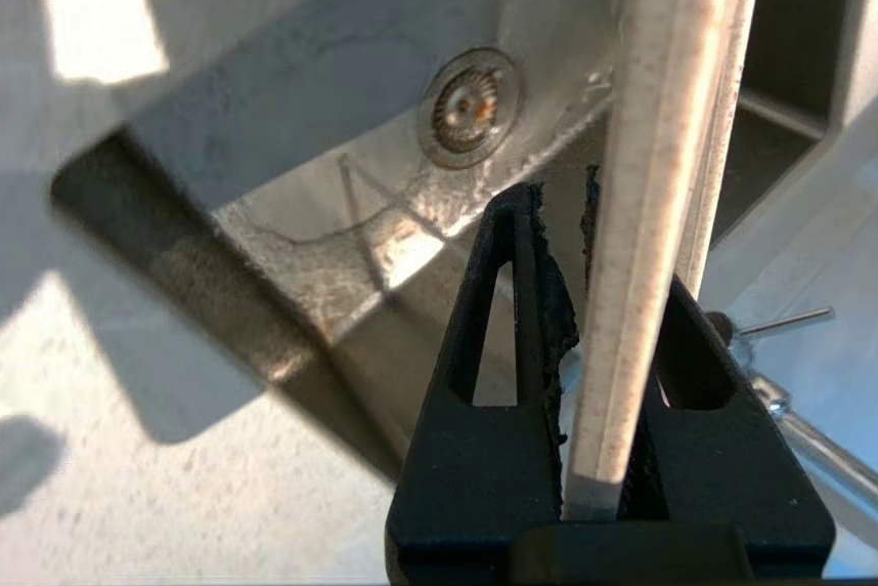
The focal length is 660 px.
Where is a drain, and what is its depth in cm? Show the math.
Position in the image: (472, 94)
Edges: (435, 162), (501, 54)
Size in pixels = √((501 - 435)² + (162 - 54)²) = 127 px
Physical size ≈ 11.3 cm
Distance = focal length × physical size / size in pixels = 660 × 11.3 / 127 = 58.7 cm
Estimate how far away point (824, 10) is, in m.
0.55
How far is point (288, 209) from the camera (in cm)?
51.8
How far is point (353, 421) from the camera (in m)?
0.54
